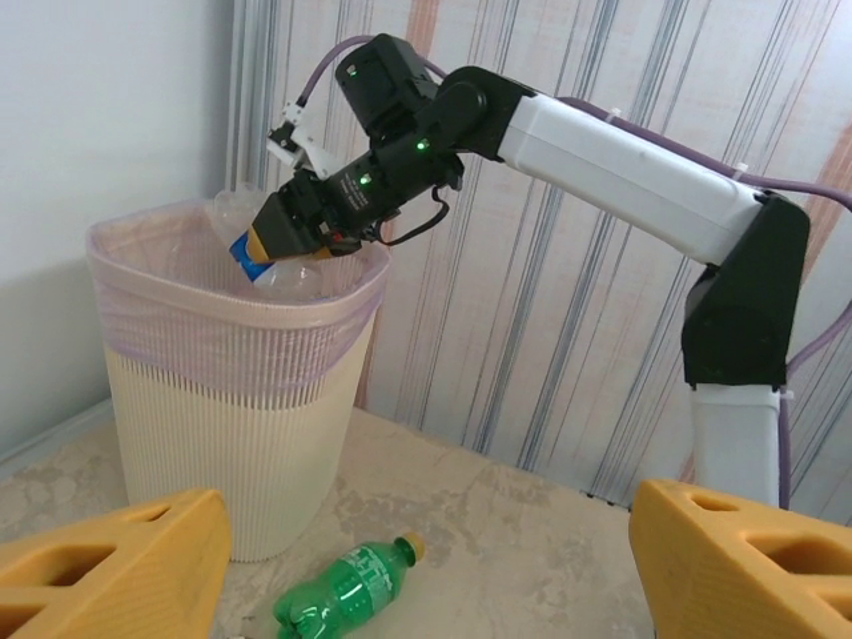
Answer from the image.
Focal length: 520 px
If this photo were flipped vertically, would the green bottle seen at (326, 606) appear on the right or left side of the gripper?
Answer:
left
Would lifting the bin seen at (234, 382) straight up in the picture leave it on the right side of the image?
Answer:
no
